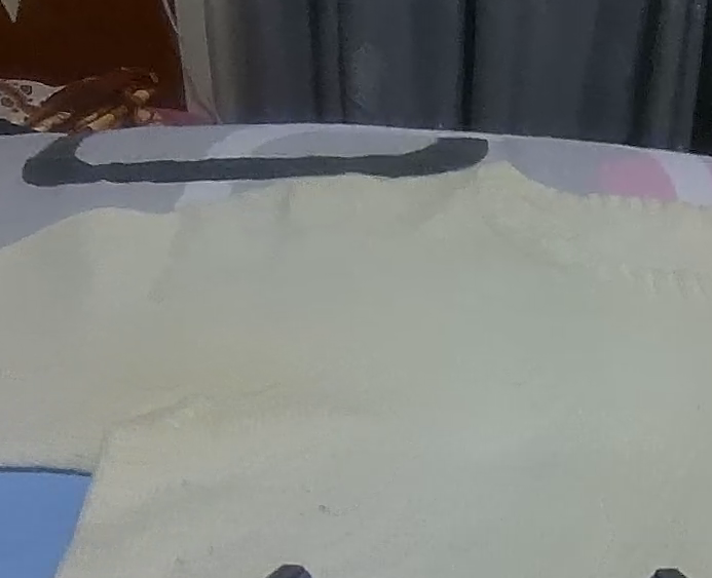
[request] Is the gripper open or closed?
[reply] It looks open, with the tips apart.
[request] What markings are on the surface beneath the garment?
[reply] It has a thick dark grey curved line, with grey and white shapes and a pink round spot.
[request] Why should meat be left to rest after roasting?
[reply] Resting lets the juices settle back through the meat, so fewer run out when it is carved.
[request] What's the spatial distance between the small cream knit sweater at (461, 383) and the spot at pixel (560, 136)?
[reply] 108.7 cm
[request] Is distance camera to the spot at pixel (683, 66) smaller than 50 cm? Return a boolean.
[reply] false
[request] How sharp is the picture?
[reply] Soft and slightly blurry.
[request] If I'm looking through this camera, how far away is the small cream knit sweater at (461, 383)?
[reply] 22.1 cm
